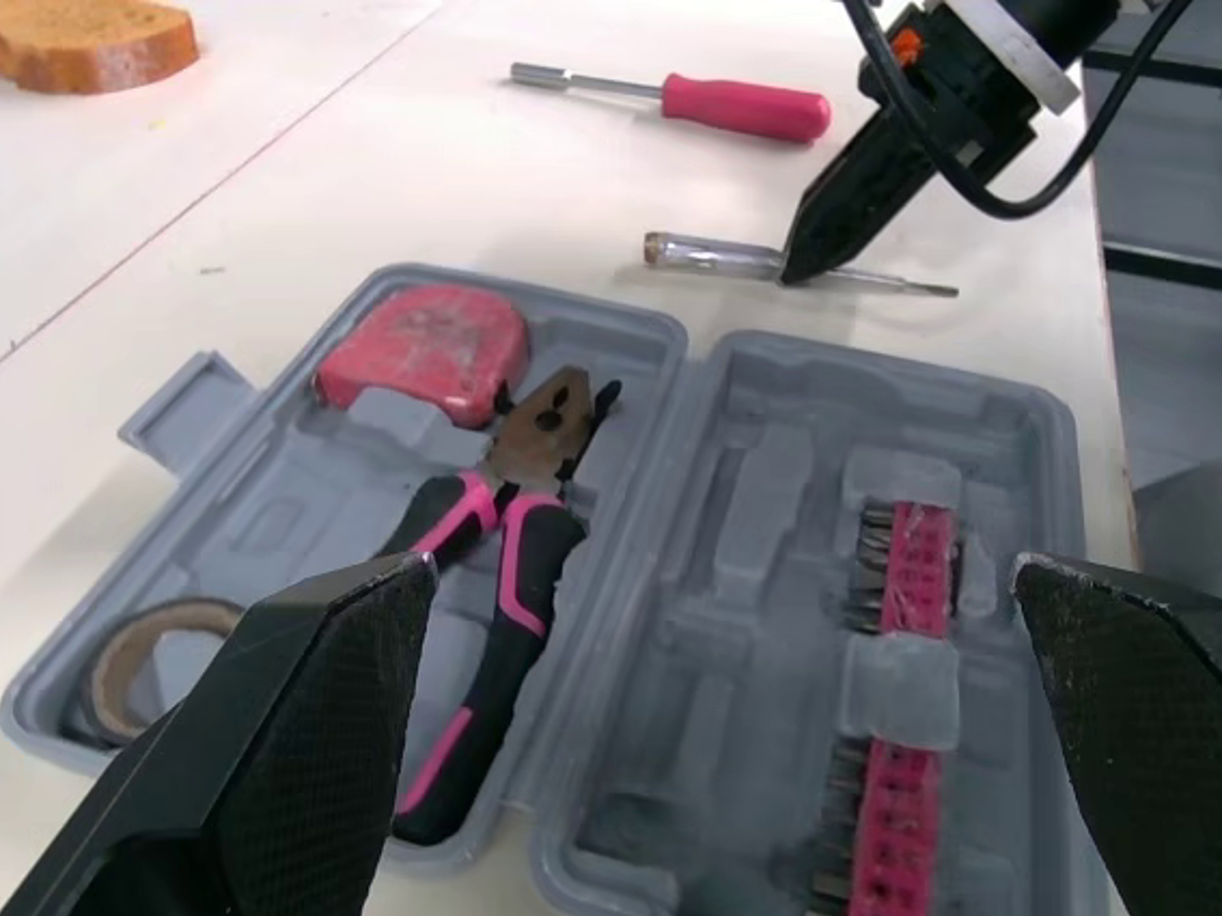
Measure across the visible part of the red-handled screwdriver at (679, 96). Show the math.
True size ≈ 17.3 cm
Opposite edges: (511, 68), (828, 121)
Apparent size = √((828 − 511)² + (121 − 68)²) = 321 px
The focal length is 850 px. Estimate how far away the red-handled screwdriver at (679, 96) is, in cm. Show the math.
Depth = focal length × true size / apparent size = 850 × 17.3 / 321 = 45.8 cm
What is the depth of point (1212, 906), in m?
0.067
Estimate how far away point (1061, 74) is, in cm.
27.2
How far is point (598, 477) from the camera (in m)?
0.251
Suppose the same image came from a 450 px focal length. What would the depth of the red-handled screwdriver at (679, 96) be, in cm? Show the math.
Depth = focal length × true size / apparent size = 450 × 17.3 / 321 = 24.3 cm
